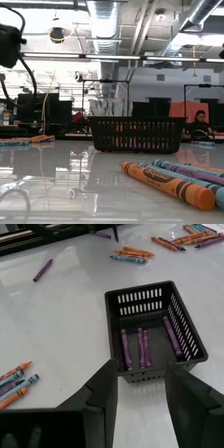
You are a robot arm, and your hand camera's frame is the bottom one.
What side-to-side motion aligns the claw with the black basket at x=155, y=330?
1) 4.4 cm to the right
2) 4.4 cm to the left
1) 4.4 cm to the right
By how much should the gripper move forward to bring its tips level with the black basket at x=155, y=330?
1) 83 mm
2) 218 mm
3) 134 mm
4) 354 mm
2) 218 mm
